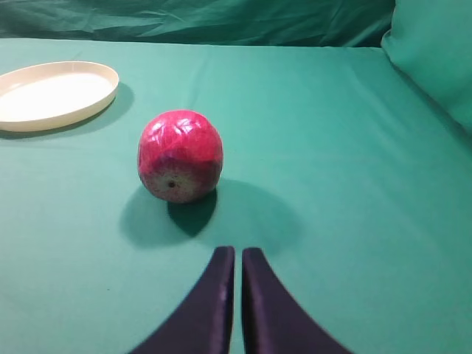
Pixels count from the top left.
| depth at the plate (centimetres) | 52 |
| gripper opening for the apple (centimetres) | 7 |
